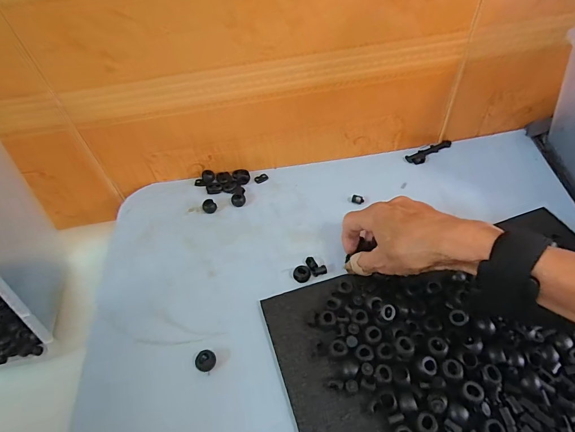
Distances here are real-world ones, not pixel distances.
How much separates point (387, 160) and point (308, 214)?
144 millimetres

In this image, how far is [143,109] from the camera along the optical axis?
1.277 feet

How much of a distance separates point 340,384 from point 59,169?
1.328ft

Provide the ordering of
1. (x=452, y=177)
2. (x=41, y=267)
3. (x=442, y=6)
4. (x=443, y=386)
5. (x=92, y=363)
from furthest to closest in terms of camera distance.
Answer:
(x=452, y=177)
(x=41, y=267)
(x=442, y=6)
(x=92, y=363)
(x=443, y=386)

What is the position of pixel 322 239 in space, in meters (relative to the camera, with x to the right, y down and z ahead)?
(0.041, 0.027, 0.401)

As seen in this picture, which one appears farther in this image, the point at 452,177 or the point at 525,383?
the point at 452,177

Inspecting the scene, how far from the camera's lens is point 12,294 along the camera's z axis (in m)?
0.326

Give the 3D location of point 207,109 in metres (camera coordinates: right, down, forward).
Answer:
(-0.092, -0.123, 0.403)

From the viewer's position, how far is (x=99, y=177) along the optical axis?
17.92 inches

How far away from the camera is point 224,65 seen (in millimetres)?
365

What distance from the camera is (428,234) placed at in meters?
0.259

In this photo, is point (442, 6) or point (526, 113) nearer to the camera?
point (442, 6)

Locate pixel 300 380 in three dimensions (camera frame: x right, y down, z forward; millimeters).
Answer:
(11, 138, 293)

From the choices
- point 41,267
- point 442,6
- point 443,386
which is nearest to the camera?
point 443,386

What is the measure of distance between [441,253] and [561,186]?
28.3cm

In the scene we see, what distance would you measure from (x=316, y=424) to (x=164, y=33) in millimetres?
372

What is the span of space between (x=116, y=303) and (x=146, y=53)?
248 mm

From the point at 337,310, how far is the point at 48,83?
367mm

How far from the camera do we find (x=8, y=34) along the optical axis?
1.050 ft

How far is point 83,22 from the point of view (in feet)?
1.062

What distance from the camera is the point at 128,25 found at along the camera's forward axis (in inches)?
12.92

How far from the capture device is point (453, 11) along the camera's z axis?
0.360m

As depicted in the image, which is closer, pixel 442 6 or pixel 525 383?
pixel 525 383
